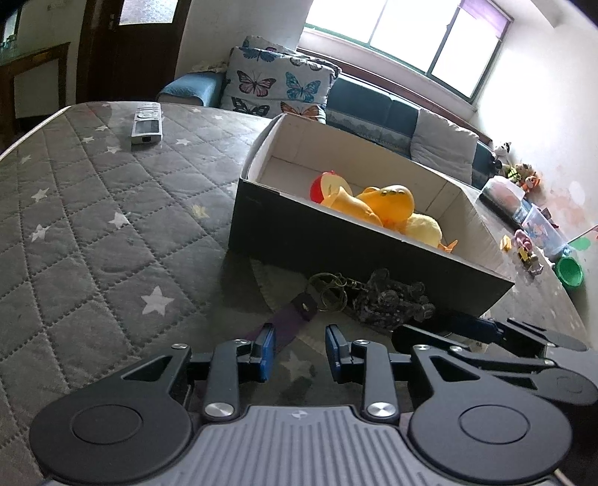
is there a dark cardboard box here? Yes
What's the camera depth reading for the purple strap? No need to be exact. Around 0.2 metres
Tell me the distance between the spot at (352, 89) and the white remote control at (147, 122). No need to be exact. Around 1.7 metres
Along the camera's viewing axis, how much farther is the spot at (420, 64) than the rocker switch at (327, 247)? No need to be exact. Rocker switch not found
